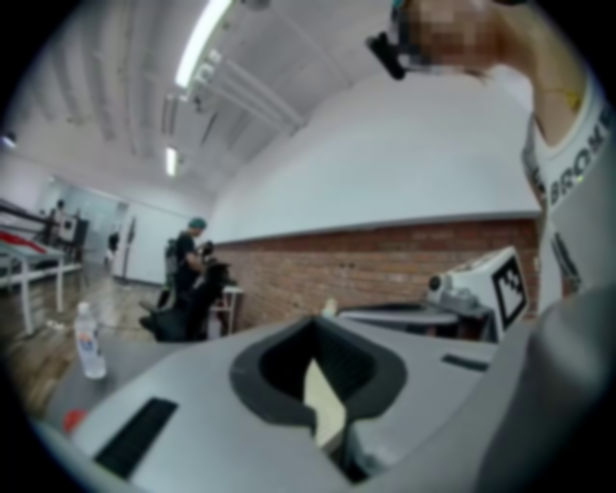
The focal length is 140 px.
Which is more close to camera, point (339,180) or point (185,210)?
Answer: Point (339,180)
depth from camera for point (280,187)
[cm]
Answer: Approx. 148 centimetres
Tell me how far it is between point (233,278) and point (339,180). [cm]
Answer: Approx. 205 centimetres
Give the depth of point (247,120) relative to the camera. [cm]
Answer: Approx. 176 centimetres
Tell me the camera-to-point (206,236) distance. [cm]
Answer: Approx. 391 centimetres
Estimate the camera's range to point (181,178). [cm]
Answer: Approx. 333 centimetres
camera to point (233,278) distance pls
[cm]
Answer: Approx. 210 centimetres
